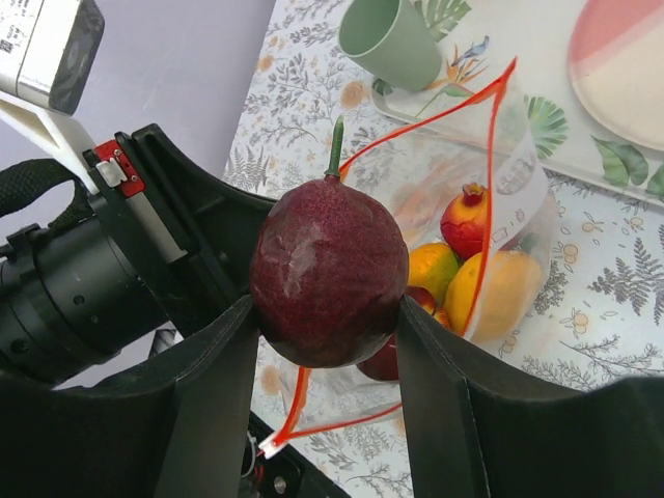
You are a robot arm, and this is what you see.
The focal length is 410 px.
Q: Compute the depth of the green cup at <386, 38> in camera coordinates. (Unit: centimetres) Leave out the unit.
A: 38.0
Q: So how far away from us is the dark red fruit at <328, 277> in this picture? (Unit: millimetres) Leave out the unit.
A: 120
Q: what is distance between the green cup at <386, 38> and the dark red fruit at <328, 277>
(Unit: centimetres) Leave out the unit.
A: 33.8
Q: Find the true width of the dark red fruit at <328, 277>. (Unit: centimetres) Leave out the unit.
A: 5.7
